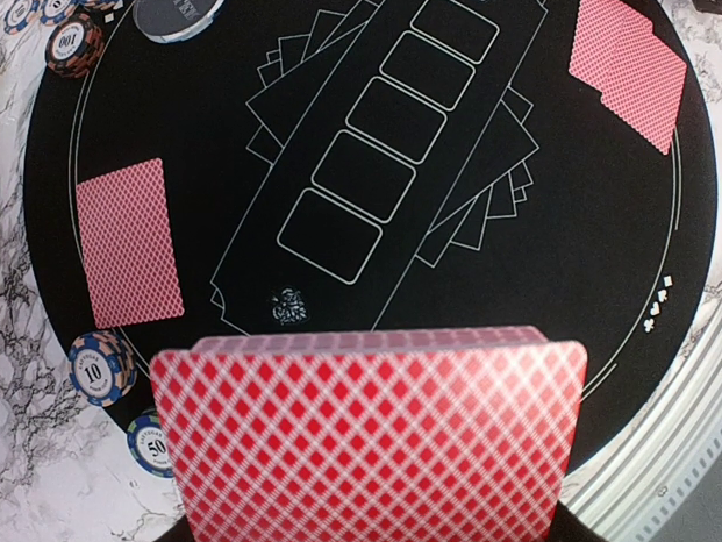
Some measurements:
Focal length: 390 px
depth of the spot at (63, 91)
(in cm) A rough figure will do. -> 19 cm
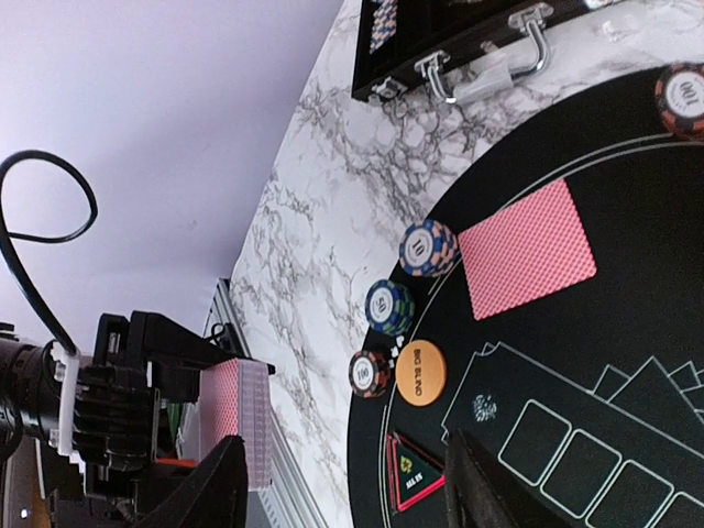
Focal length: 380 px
depth of the spot at (656, 426)
(in cm) A rough figure will do. -> 13 cm
